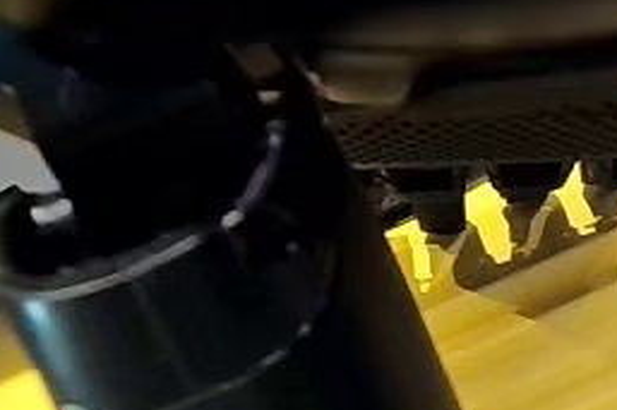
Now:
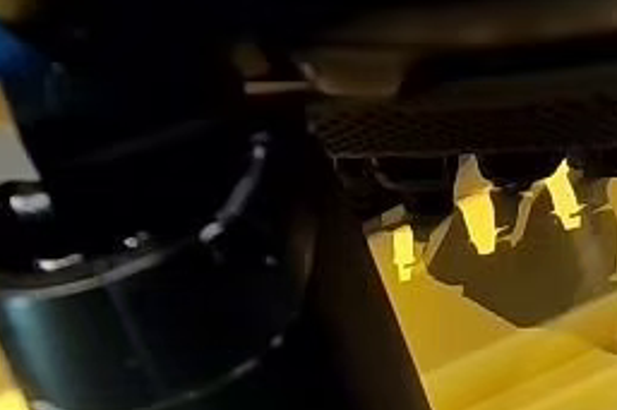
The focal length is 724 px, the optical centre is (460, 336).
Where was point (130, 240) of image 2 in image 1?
on the gripper
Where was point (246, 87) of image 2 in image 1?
on the gripper
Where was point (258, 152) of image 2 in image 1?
on the gripper
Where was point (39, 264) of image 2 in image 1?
on the gripper
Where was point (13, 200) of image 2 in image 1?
on the gripper
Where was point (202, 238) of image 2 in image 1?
on the gripper
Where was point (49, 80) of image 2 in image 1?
on the gripper
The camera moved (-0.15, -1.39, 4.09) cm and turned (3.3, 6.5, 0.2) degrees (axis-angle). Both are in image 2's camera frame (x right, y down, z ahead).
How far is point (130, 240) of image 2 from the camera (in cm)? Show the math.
In image 1: it moves with the camera, so can't triangulate
Estimated depth ≈ 5.0 cm
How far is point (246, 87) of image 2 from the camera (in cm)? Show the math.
In image 1: it moves with the camera, so can't triangulate
Estimated depth ≈ 5.5 cm
